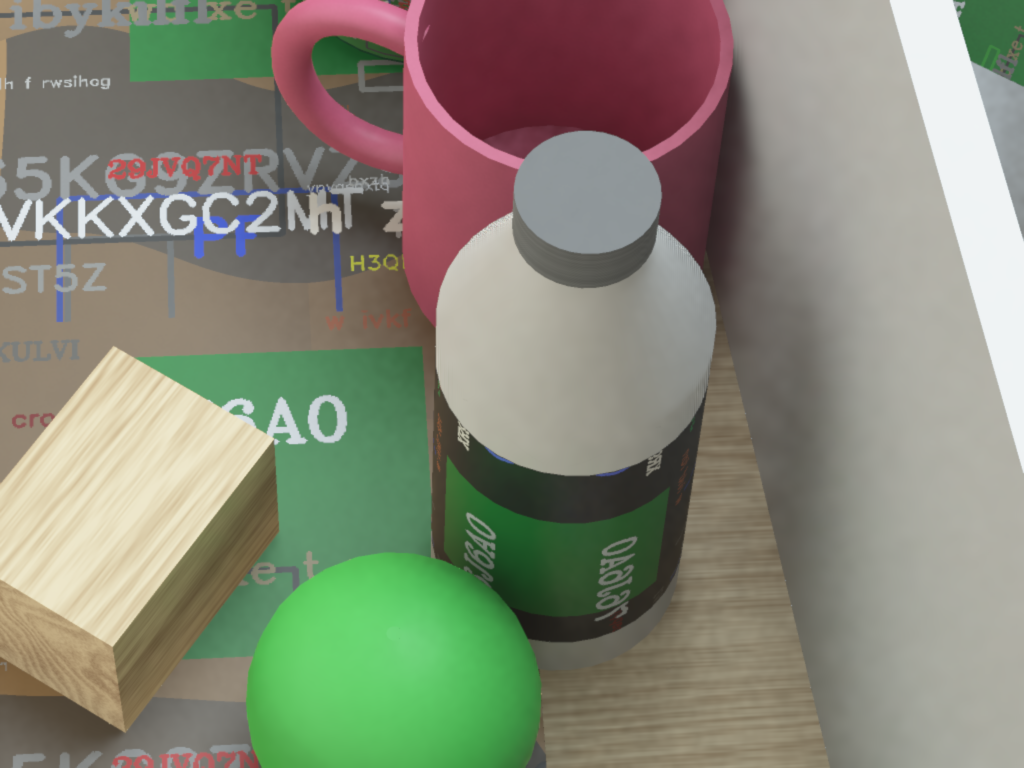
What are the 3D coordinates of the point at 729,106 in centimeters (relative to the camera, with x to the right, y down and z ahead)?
(5.2, -6.6, 83.5)

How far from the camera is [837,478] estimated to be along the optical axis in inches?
30.19

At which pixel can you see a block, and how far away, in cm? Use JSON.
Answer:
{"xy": [128, 535], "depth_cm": 79.4}

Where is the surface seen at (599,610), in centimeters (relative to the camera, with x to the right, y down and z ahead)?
(2.0, 5.2, 80.6)

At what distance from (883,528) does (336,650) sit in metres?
0.123

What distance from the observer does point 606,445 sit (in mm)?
739

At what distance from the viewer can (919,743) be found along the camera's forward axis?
2.362 ft

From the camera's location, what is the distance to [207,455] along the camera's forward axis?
80.6cm

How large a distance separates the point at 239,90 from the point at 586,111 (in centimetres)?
9.2

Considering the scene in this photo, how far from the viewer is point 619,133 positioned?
901 mm

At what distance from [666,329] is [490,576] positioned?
0.095 metres

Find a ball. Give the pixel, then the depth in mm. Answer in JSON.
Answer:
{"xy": [393, 672], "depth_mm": 756}

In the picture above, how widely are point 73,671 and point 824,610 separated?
0.174 m

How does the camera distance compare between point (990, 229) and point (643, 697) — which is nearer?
point (990, 229)

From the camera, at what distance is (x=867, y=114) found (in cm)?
69.1

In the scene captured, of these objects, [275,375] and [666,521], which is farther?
[275,375]

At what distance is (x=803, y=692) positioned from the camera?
2.721 feet

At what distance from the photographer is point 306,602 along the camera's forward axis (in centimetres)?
77.3
